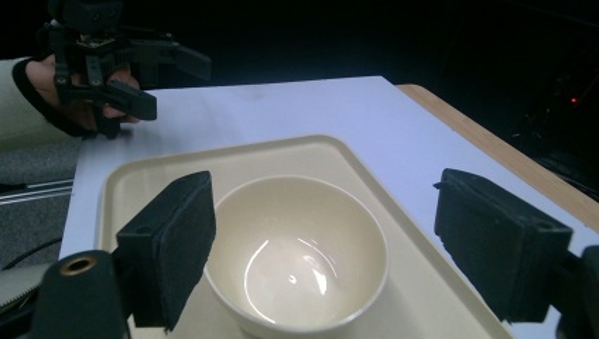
Question: How far is it from the surface at column 526, row 185 over to the bowl at column 297, row 260 in mm?
Answer: Around 310 mm, point to point.

Question: What is the depth value of the bowl at column 297, row 260 in mm?
Answer: It's roughly 259 mm from the lens.

Question: So is the surface at column 249, row 269 further from the camera than 360 mm, would you say? Return a boolean.
Answer: false

Question: Ranking the surface at column 198, row 240 and the surface at column 332, row 113 by distance from the camera, which comes out farther?
Answer: The surface at column 332, row 113, I'd say.

